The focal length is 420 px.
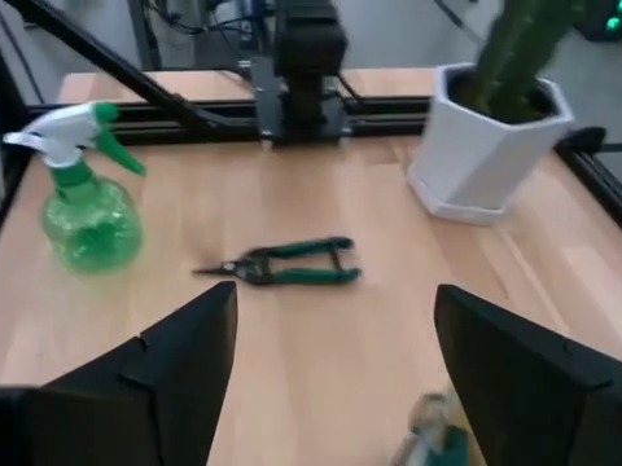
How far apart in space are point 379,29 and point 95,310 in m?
2.839

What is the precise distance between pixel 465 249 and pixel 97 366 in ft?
1.507

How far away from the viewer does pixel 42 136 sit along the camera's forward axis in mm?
329

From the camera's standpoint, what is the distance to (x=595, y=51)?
285.9 centimetres

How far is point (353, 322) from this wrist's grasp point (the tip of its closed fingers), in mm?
301

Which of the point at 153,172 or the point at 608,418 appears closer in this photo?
the point at 608,418

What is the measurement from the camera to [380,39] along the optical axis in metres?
2.658

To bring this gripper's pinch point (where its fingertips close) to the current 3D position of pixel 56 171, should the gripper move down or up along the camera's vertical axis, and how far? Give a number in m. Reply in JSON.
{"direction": "up", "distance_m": 0.070}

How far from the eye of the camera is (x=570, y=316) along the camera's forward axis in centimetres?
42.7

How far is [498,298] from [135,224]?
37.9cm

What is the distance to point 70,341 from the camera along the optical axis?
0.365 meters

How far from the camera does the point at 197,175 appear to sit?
51.8 centimetres

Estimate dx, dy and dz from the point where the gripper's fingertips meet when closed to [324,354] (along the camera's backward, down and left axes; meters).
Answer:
(-0.268, 0.090, -0.004)

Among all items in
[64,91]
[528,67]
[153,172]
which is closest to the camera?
[528,67]

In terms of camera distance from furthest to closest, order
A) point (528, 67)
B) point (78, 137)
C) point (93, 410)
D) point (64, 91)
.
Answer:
point (64, 91)
point (528, 67)
point (78, 137)
point (93, 410)

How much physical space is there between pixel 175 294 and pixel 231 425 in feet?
0.448

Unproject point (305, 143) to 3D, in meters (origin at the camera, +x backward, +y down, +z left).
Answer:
(-0.575, -0.123, 0.008)

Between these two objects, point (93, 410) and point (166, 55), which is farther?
point (166, 55)

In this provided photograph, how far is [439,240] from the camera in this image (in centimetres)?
48.0

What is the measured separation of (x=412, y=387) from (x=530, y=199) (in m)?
0.312

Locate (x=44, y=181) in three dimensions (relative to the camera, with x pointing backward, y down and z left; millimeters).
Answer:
(-489, -61, 316)

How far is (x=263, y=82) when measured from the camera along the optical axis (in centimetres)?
62.1

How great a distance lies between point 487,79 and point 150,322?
39.5cm

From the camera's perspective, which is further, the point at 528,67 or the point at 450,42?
the point at 450,42

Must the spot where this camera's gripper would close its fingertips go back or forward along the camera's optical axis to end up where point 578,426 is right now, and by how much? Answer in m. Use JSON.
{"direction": "back", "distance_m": 0.049}

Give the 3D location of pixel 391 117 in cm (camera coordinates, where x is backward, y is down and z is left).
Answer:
(-61.0, -16.8, -11.7)

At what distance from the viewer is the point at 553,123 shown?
40.3 cm
